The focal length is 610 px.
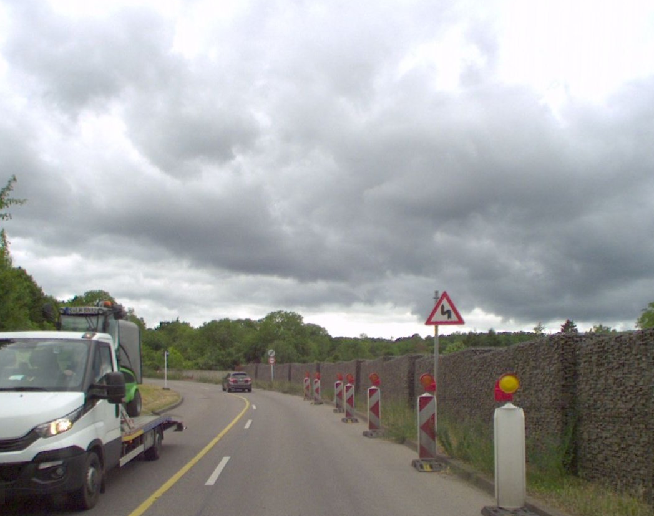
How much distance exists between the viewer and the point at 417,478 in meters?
8.55

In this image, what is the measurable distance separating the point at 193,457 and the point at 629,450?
24.3 feet

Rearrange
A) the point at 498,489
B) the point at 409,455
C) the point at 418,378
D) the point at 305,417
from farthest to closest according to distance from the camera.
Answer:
the point at 305,417, the point at 418,378, the point at 409,455, the point at 498,489

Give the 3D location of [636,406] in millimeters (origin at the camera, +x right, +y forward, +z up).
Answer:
(3461, 6890, -1678)

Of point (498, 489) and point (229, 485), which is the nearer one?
point (498, 489)

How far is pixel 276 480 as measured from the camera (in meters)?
8.42

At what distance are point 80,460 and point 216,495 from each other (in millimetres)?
1761

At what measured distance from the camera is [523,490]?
7.10 m

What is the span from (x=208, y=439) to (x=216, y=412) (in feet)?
31.5

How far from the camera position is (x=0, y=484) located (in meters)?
6.32

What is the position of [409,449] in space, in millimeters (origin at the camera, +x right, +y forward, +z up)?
(1662, 11910, -3838)

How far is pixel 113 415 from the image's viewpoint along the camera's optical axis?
303 inches

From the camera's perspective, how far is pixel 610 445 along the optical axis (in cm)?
730

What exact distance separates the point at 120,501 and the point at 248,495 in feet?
5.21

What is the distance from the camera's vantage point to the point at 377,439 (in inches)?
540

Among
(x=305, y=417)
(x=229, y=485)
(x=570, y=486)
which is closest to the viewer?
(x=570, y=486)

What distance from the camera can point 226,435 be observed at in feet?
48.7

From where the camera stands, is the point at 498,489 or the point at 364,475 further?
the point at 364,475

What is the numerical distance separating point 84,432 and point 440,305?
8393 mm

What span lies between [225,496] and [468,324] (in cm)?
736

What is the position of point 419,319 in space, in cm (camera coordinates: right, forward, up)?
(197, 1331, -138)

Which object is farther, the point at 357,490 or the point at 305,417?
the point at 305,417

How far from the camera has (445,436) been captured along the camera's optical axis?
459 inches
